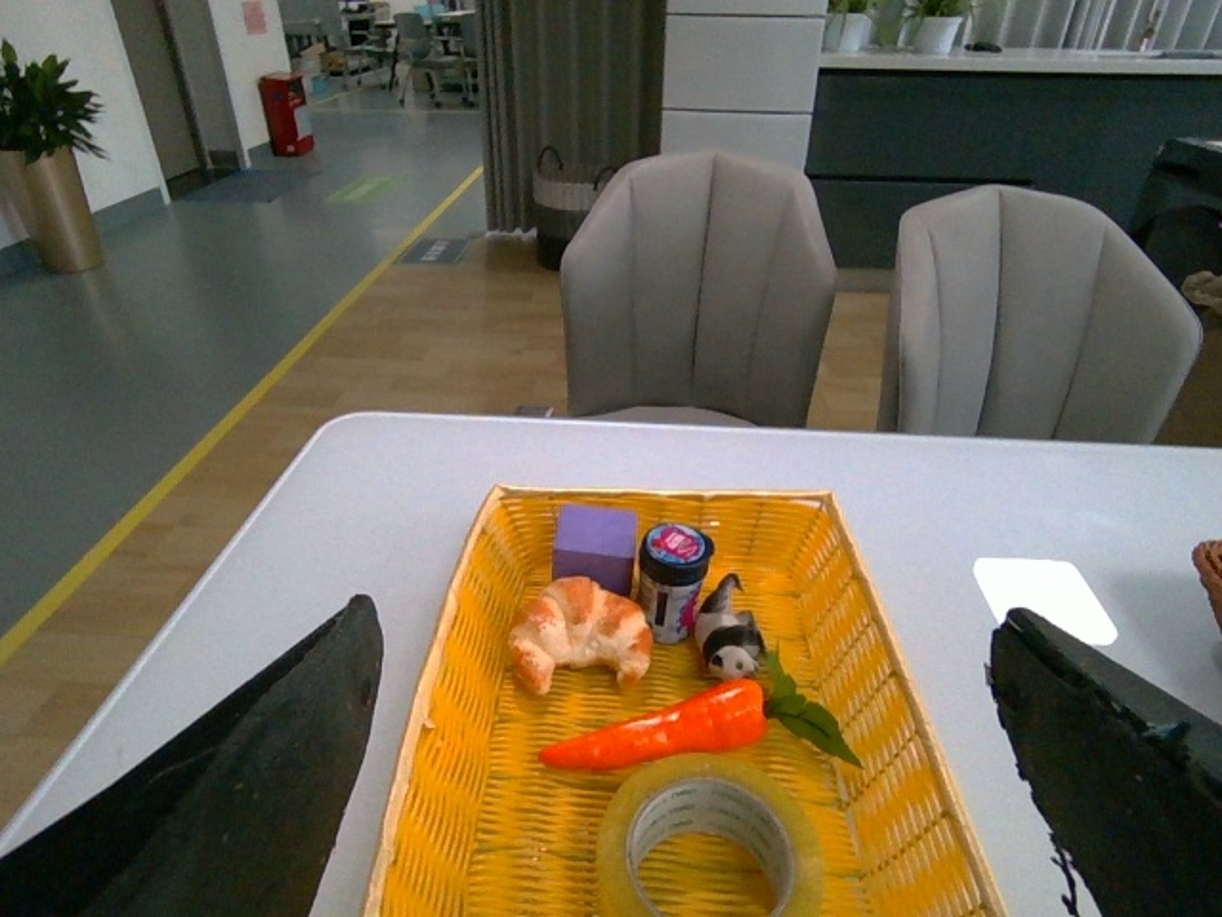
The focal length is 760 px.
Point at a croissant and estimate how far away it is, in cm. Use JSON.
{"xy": [579, 625], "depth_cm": 50.6}
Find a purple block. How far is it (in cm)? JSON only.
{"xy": [596, 539], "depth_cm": 54.6}
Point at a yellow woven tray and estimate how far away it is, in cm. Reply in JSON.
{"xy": [489, 831], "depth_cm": 42.0}
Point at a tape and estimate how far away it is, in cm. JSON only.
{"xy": [707, 793], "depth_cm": 40.3}
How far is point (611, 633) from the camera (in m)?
0.509
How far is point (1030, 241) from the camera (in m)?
1.035
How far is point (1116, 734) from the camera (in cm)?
7.7
